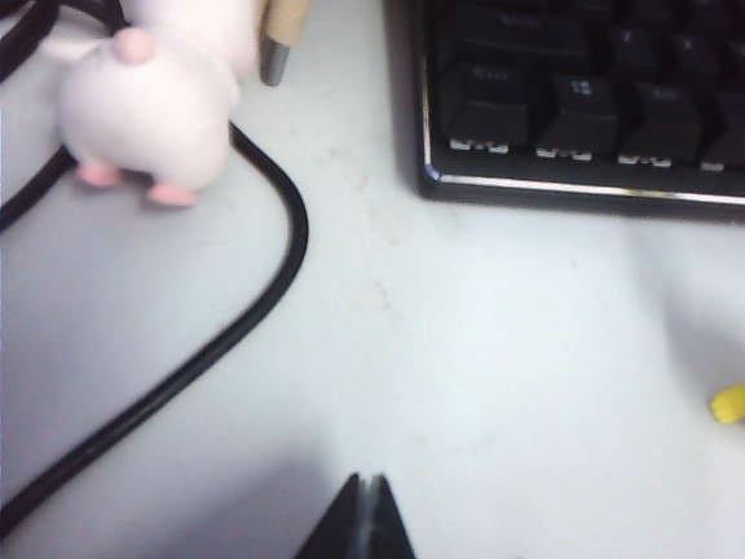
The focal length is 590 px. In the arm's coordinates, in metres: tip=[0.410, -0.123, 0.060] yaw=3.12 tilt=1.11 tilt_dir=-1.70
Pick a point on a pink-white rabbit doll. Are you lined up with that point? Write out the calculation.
Pink-white rabbit doll: at (155, 82)
Where the gripper would land if lowered straight down: (345, 516)
Offset right in the image ≈ -0.050 m
Offset up in the image ≈ 0.071 m
Image right, in the arm's axes = (cos(yaw), sin(yaw)) = (cos(3.12), sin(3.12)) = (-1.000, 0.022)
Image up, in the arm's axes = (-sin(yaw), cos(yaw)) = (-0.022, -1.000)
Move = offset right * image right + offset up * image up = -0.050 * (-1.000, 0.022) + 0.071 * (-0.022, -1.000) = (0.048, -0.072) m
New position = tip + move = (0.410, -0.123) + (0.048, -0.072) = (0.458, -0.195) m
Distance to move = sqrt(0.048^2 + (-0.072)^2) = 0.087 m
Lined up (within 0.02 m)? 0.087 >= 0.02, so no
